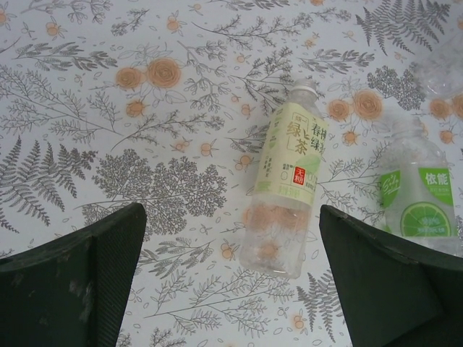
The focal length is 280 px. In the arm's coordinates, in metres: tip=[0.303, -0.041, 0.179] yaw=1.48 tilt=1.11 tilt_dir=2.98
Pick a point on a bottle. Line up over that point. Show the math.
Bottle: pixel (280, 210)
Spot straight below the gripper: (211, 225)
Gap right in the image ~ 0.060 m
Gap up in the image ~ 0.013 m
Image right, in the arm's axes = (cos(yaw), sin(yaw)) = (cos(1.48), sin(1.48)) = (0.091, 0.996)
Image up, in the arm's axes = (-sin(yaw), cos(yaw)) = (-0.996, 0.091)
Move = gap right * image right + gap up * image up = 0.060 * (0.091, 0.996) + 0.013 * (-0.996, 0.091) = (-0.007, 0.061) m
Goal = tip + move = (0.303, -0.041) + (-0.007, 0.061) = (0.296, 0.020) m
Distance to move = sqrt((-0.007)**2 + 0.061**2) = 0.061 m
Lined up already (within 0.02 m)? 0.061 >= 0.02, so no
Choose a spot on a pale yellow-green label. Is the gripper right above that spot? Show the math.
Pale yellow-green label: pixel (296, 134)
Spot straight below the gripper: (211, 225)
Gap right in the image ~ 0.079 m
Gap up in the image ~ 0.089 m
Image right, in the arm's axes = (cos(yaw), sin(yaw)) = (cos(1.48), sin(1.48)) = (0.091, 0.996)
Image up, in the arm's axes = (-sin(yaw), cos(yaw)) = (-0.996, 0.091)
Move = gap right * image right + gap up * image up = 0.079 * (0.091, 0.996) + 0.089 * (-0.996, 0.091) = (-0.081, 0.087) m
Goal = tip + move = (0.303, -0.041) + (-0.081, 0.087) = (0.222, 0.046) m
Distance to move = sqrt((-0.081)**2 + 0.087**2) = 0.119 m
Lined up (within 0.02 m)? 0.119 >= 0.02, so no
